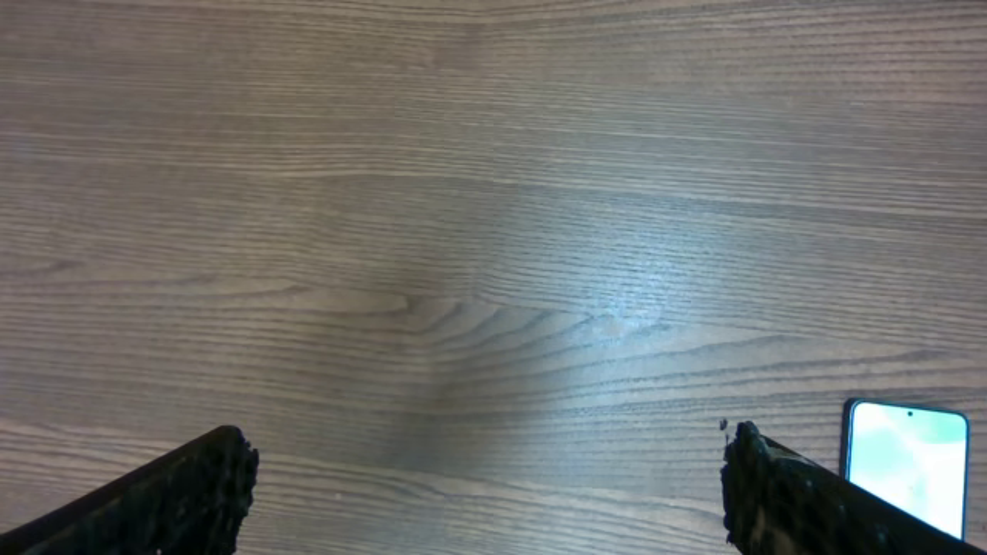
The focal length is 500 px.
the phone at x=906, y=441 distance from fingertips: 0.373 m
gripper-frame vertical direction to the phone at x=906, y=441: down
